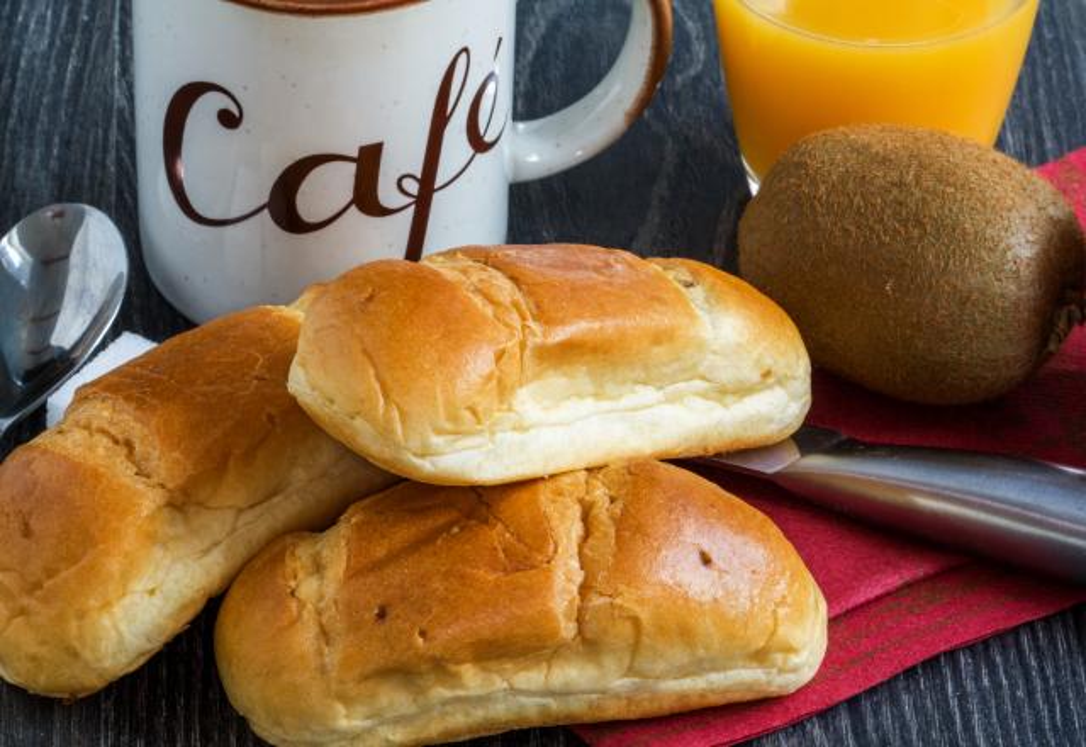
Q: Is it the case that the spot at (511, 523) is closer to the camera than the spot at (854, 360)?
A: yes
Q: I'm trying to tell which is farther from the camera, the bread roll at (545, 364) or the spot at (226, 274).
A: spot at (226, 274)
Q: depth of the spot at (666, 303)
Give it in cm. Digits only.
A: 54.7
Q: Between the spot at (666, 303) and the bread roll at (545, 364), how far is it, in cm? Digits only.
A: 3.5
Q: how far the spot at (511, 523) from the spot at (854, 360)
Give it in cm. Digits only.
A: 12.3
